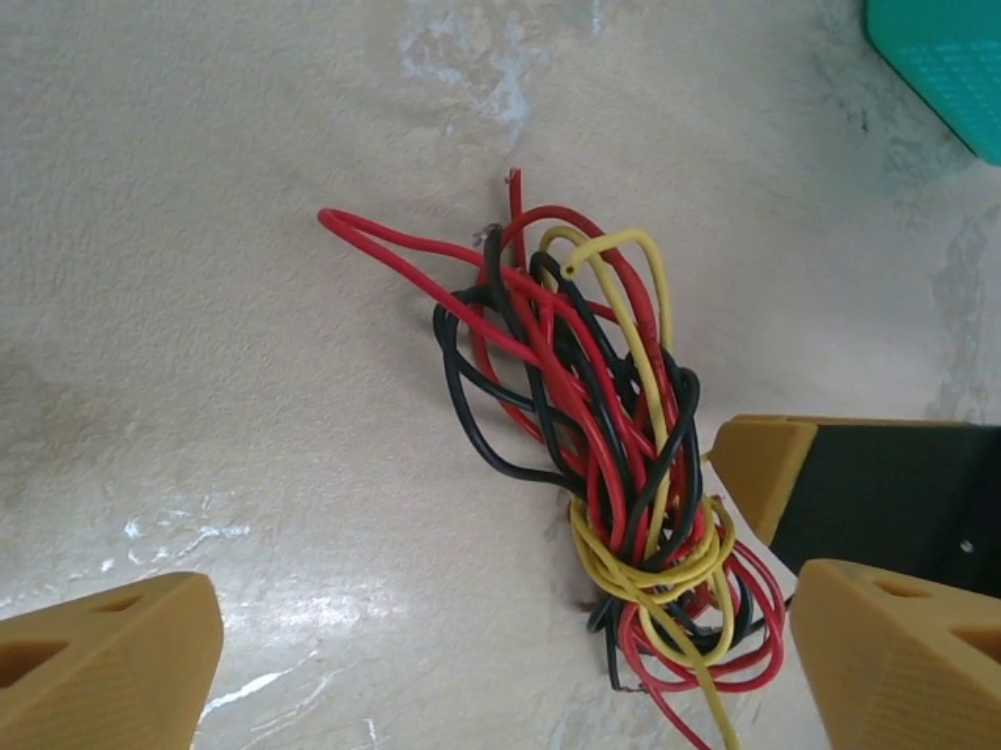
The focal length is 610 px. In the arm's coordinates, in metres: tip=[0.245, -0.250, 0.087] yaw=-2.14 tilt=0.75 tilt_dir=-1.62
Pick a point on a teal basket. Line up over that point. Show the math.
Teal basket: pixel (940, 42)
Where the gripper would land: (316, 485)
Error right in the image ≈ 0.263 m
Error up in the image ≈ 0.157 m
Image right, in the arm's axes = (cos(yaw), sin(yaw)) = (cos(-2.14), sin(-2.14)) = (-0.539, -0.842)
Image up, in the arm's axes = (-sin(yaw), cos(yaw)) = (0.842, -0.539)
Move = error right × image right + error up × image up = 0.263 × (-0.539, -0.842) + 0.157 × (0.842, -0.539) = (-0.010, -0.306) m
Goal = tip + move = (0.245, -0.250) + (-0.010, -0.306) = (0.235, -0.556) m
Distance to move = √((-0.010)² + (-0.306)²) = 0.306 m
Already lined up (within 0.02 m)? 0.306 ≥ 0.02, so no
